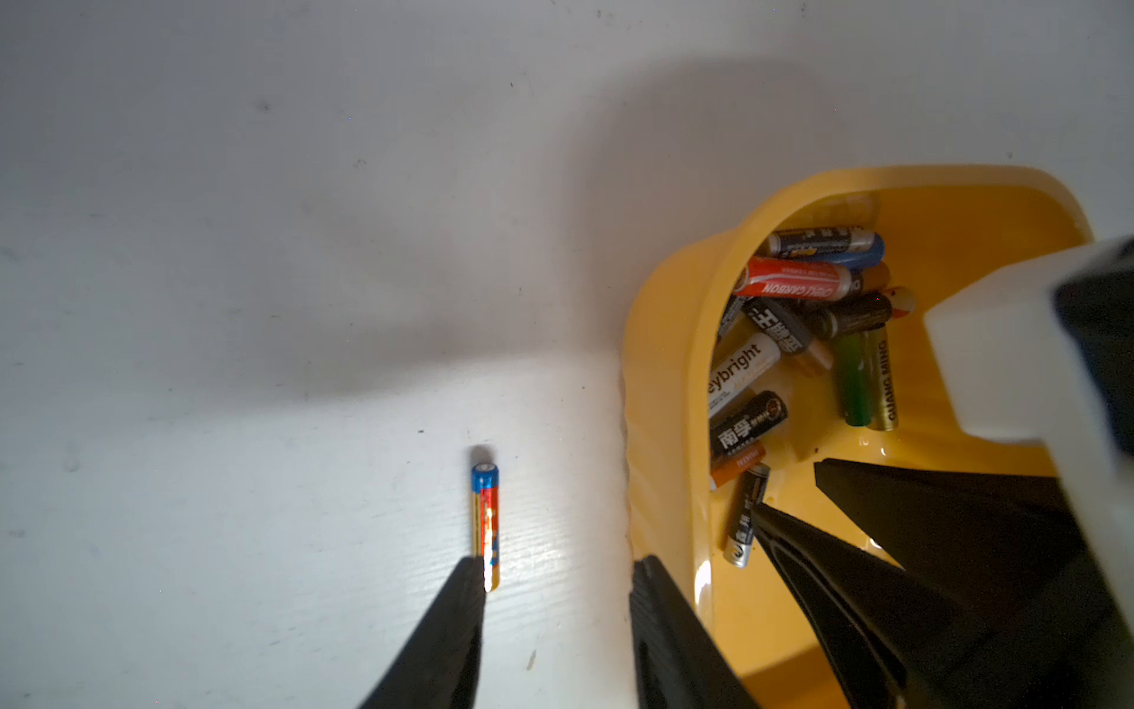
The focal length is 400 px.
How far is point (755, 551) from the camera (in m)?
0.185
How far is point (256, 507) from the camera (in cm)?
12.7
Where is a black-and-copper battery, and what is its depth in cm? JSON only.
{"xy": [753, 483], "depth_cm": 17.3}
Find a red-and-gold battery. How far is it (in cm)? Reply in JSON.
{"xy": [486, 474], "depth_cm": 13.9}
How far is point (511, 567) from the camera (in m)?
0.154
